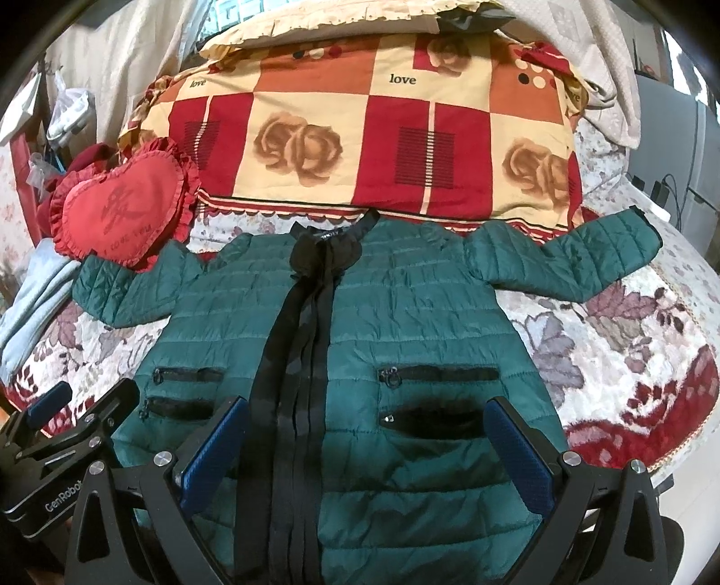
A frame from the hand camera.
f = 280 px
depth of the point at (461, 317)
Report lengths in inches. Answer in JSON. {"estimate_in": 11.1}
depth of the point at (488, 456)
Report lengths in inches. Answer in JSON. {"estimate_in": 7.0}
depth of the point at (312, 248)
Report lengths in inches. Answer in JSON. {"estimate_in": 17.7}
depth of the point at (454, 273)
Report lengths in inches. Answer in JSON. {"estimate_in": 13.6}
depth of the point at (538, 233)
Report lengths in inches. Answer in JSON. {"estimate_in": 18.2}
